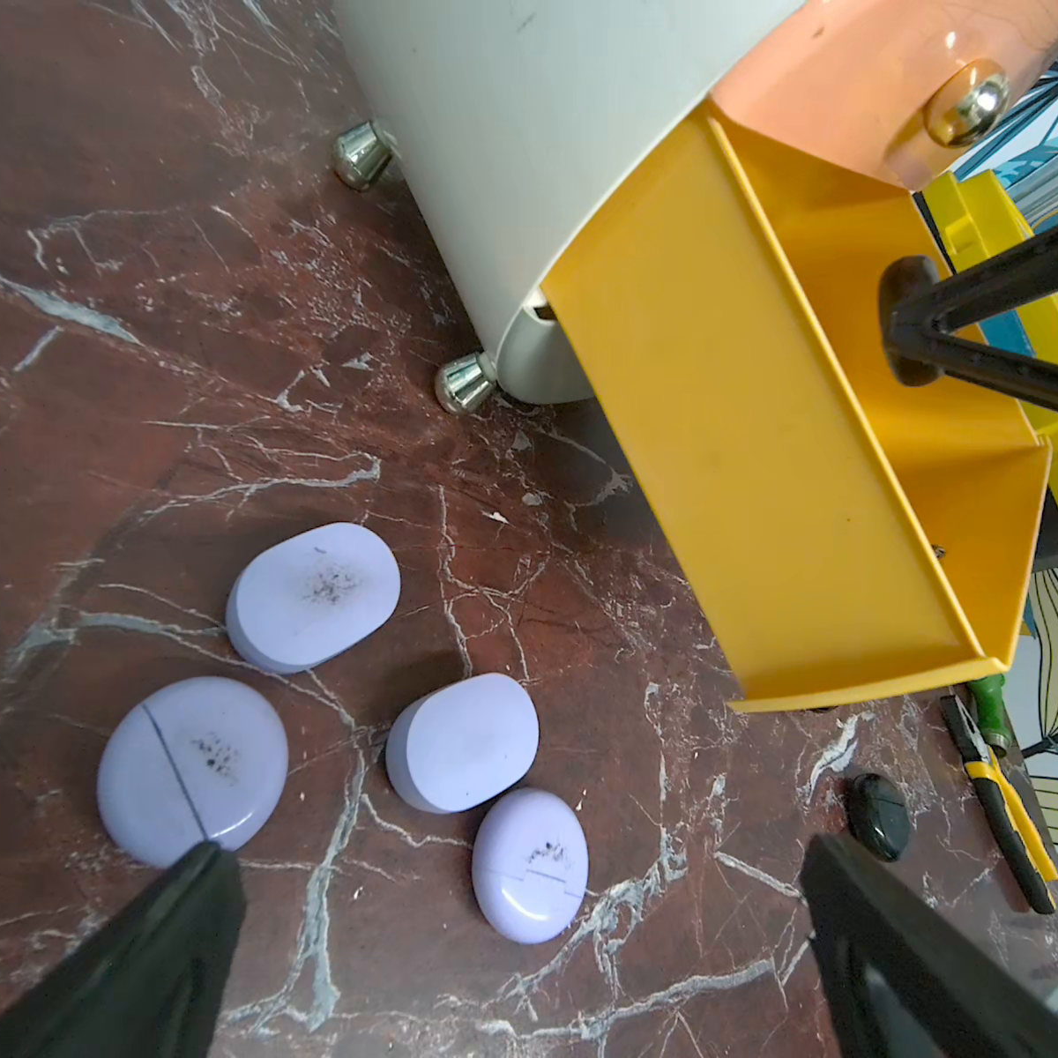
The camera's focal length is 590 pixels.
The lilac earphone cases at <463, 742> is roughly 4.1 centimetres across.
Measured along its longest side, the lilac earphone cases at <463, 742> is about 6.1 centimetres.
